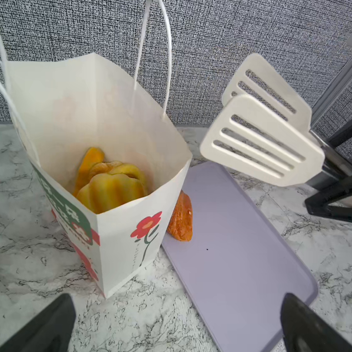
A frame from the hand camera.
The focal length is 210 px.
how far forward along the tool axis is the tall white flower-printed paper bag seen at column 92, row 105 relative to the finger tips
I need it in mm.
286 millimeters

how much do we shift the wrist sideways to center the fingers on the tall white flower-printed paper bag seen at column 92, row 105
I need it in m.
0.12 meters left

